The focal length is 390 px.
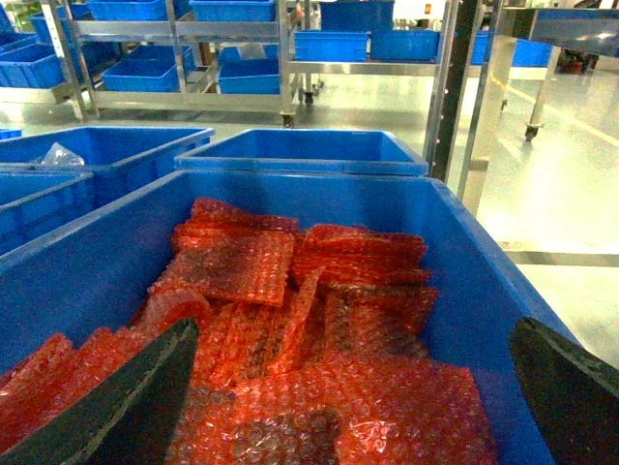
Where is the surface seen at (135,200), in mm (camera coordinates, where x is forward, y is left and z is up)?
(393, 183, 42)

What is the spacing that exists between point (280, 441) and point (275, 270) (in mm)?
196

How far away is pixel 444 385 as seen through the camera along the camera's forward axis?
251 mm

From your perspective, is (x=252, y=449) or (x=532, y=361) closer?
(x=532, y=361)

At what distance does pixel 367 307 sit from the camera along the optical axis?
400mm

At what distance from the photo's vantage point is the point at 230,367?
0.29 m

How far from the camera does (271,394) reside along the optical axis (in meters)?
0.25

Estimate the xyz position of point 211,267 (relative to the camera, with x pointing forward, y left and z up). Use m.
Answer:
(0.408, 0.110, -0.028)

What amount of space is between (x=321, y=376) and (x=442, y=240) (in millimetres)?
208

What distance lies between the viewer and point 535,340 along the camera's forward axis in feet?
0.30

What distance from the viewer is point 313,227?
1.398 ft

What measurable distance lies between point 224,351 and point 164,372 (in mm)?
234

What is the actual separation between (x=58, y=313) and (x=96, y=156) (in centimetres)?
82.6

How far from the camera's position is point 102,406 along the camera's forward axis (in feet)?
0.22

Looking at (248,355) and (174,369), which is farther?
(248,355)

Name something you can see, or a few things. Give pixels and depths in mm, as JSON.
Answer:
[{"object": "wrap crate", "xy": [291, 330], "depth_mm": 317}]

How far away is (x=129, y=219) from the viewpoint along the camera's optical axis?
1.251ft
